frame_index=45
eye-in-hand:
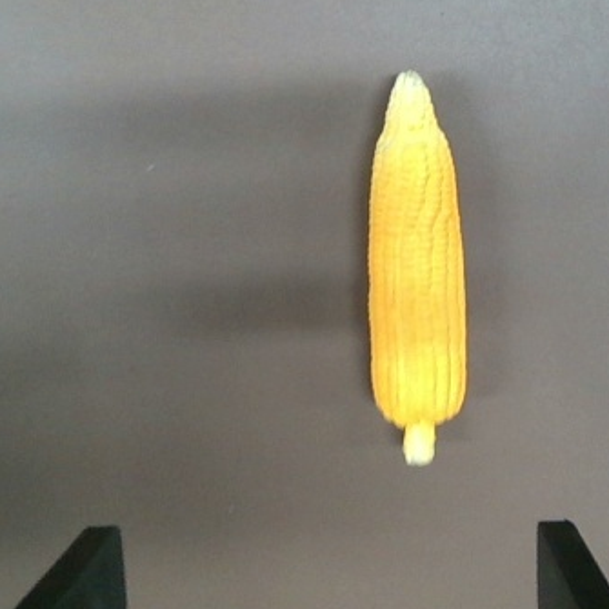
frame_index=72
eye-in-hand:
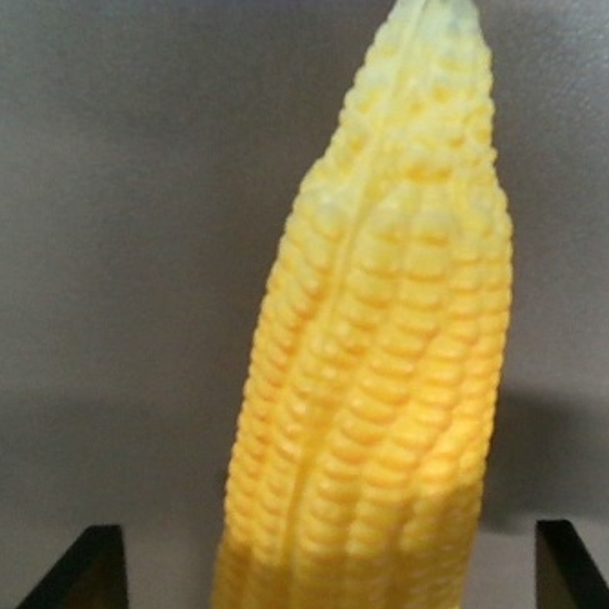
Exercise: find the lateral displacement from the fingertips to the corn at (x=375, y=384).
Right: 10 mm.
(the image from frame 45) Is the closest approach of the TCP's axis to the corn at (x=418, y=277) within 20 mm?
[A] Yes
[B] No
[B]
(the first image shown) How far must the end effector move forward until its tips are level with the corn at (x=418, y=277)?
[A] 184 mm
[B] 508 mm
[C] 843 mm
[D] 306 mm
[A]
